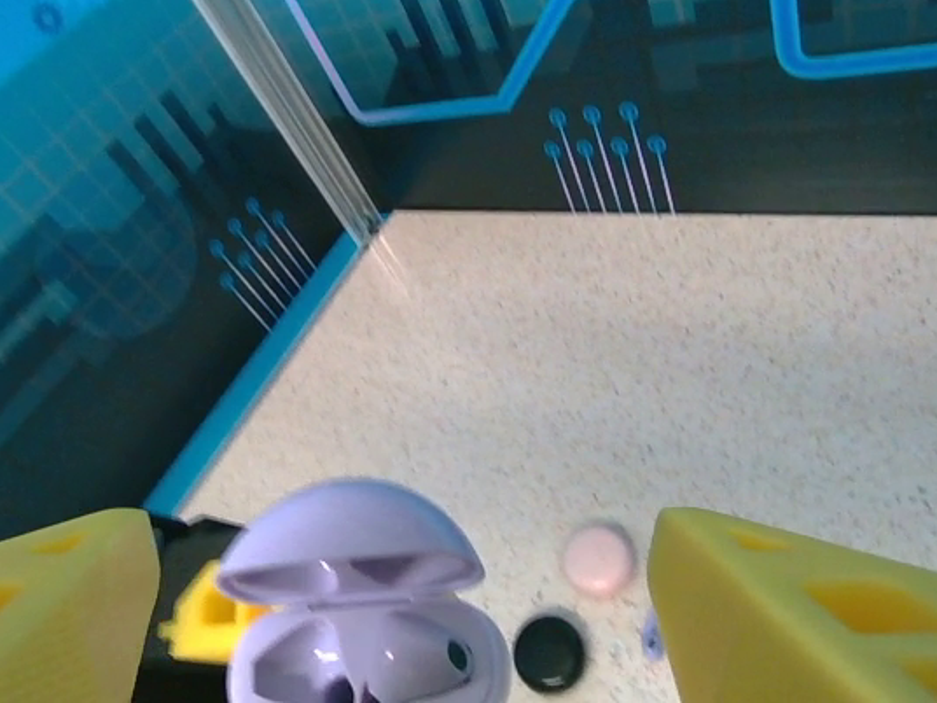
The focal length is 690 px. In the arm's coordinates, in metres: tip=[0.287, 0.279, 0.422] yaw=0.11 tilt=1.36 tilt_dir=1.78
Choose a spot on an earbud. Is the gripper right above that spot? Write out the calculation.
Earbud: at (444, 660)
Spot straight below the gripper: (497, 649)
Error right in the picture ≈ -0.007 m
Error up in the picture ≈ -0.002 m
Picture right, in the arm's axes = (cos(yaw), sin(yaw)) = (cos(0.11), sin(0.11)) = (0.994, 0.110)
Picture up, in the arm's axes = (-sin(yaw), cos(yaw)) = (-0.110, 0.994)
Move = error right * picture right + error up * picture up = -0.007 * (0.994, 0.110) + (-0.002) * (-0.110, 0.994) = (-0.007, -0.003) m
Goal = tip + move = (0.287, 0.279) + (-0.007, -0.003) = (0.280, 0.276) m
Length of the move = sqrt((-0.007)^2 + (-0.003)^2) = 0.008 m
Lined up (within 0.02 m)? 0.008 < 0.02, so yes
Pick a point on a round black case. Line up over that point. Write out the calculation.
Round black case: at (549, 653)
Spot straight below the gripper: (497, 649)
Error right in the picture ≈ -0.077 m (measured in the arm's xy plane; from this camera angle, the point appears right of the landing spot)
Error up in the picture ≈ 0.143 m
Picture right, in the arm's axes = (cos(yaw), sin(yaw)) = (cos(0.11), sin(0.11)) = (0.994, 0.110)
Picture up, in the arm's axes = (-sin(yaw), cos(yaw)) = (-0.110, 0.994)
Move = error right * picture right + error up * picture up = -0.077 * (0.994, 0.110) + 0.143 * (-0.110, 0.994) = (-0.092, 0.134) m
Goal = tip + move = (0.287, 0.279) + (-0.092, 0.134) = (0.195, 0.413) m
Length of the move = sqrt((-0.092)^2 + 0.134^2) = 0.163 m
Lined up already (within 0.02 m)? 0.163 >= 0.02, so no
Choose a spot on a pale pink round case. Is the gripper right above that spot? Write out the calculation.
Pale pink round case: at (596, 556)
Spot straight below the gripper: (497, 649)
Error right in the picture ≈ -0.031 m (measured in the arm's xy plane; from this camera angle, the point appears right of the landing spot)
Error up in the picture ≈ 0.199 m
Picture right, in the arm's axes = (cos(yaw), sin(yaw)) = (cos(0.11), sin(0.11)) = (0.994, 0.110)
Picture up, in the arm's axes = (-sin(yaw), cos(yaw)) = (-0.110, 0.994)
Move = error right * picture right + error up * picture up = -0.031 * (0.994, 0.110) + 0.199 * (-0.110, 0.994) = (-0.053, 0.194) m
Goal = tip + move = (0.287, 0.279) + (-0.053, 0.194) = (0.234, 0.473) m
Length of the move = sqrt((-0.053)^2 + 0.194^2) = 0.201 m
Lined up (within 0.02 m)? 0.201 >= 0.02, so no
